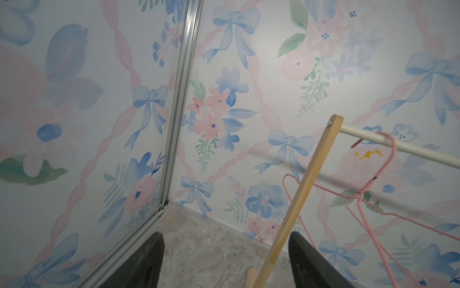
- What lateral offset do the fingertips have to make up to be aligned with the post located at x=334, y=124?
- Right: 16.7 centimetres.
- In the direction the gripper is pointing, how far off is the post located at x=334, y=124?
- Roughly 17.3 centimetres.
